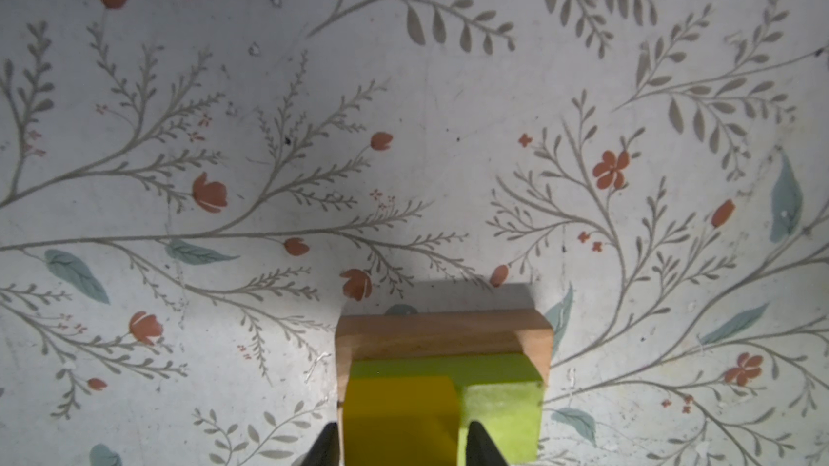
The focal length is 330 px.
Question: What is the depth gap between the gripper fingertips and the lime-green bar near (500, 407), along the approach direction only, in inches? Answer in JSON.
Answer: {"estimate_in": 0.4}

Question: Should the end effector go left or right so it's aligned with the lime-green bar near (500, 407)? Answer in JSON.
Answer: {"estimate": "right"}

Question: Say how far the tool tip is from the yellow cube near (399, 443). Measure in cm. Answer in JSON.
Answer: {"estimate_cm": 1.1}

